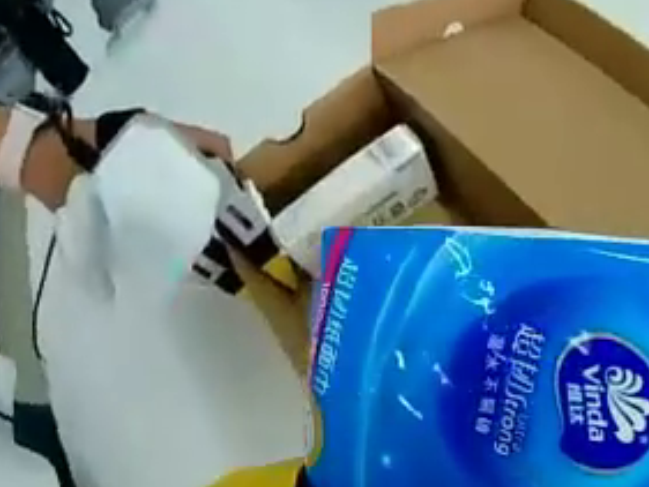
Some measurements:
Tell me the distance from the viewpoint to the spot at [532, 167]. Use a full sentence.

The spot at [532, 167] appears at a camera distance of 0.264 meters.

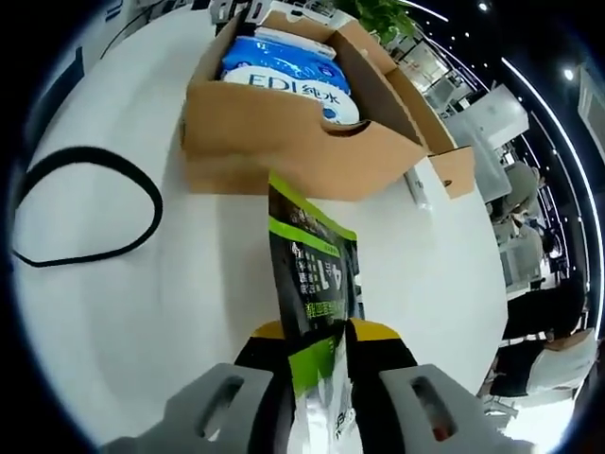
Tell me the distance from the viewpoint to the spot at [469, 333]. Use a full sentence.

The spot at [469, 333] appears at a camera distance of 0.250 meters.

